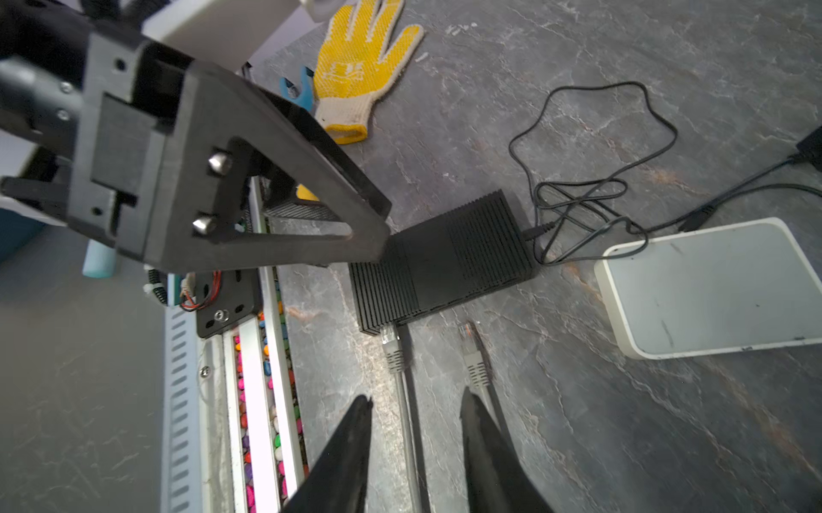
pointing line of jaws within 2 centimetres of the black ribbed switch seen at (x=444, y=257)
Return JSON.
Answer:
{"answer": false}
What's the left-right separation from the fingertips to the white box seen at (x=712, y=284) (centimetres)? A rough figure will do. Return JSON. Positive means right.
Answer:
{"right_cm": 18}
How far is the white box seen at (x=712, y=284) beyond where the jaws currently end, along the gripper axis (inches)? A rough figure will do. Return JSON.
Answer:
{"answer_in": 3}
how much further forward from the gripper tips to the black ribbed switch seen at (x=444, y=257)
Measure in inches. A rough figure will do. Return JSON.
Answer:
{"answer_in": 5}
